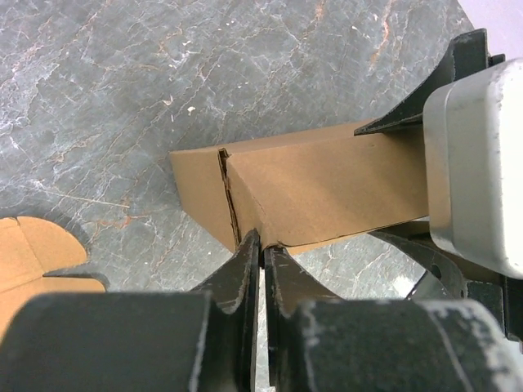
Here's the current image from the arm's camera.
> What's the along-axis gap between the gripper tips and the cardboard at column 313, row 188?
2.4 centimeters.
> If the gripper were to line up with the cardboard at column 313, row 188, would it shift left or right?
Right.
